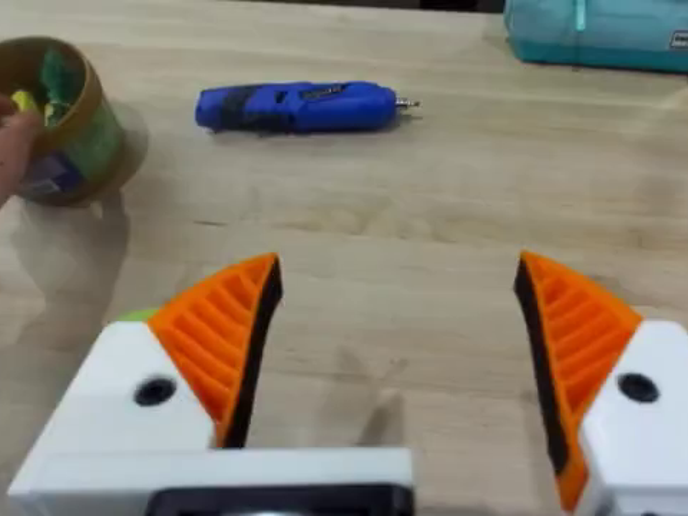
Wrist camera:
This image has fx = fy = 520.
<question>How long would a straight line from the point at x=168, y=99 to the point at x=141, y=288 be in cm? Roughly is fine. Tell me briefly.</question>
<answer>Best guess: 21 centimetres.</answer>
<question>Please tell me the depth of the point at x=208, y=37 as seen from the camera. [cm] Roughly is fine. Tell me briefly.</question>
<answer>I'd estimate 61 centimetres.</answer>
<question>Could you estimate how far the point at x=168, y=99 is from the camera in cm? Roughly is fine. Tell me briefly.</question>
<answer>I'd say 60 centimetres.</answer>
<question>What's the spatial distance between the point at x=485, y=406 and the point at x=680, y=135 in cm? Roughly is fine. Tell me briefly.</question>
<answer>39 centimetres</answer>
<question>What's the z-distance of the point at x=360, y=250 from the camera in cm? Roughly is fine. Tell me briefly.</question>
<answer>Roughly 57 centimetres.</answer>
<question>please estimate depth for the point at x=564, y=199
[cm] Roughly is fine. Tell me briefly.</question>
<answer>Around 58 centimetres.</answer>
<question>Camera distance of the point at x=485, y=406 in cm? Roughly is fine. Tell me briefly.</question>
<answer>54 centimetres, roughly.</answer>
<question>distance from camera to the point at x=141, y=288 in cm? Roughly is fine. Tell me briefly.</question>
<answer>57 centimetres from the camera.</answer>
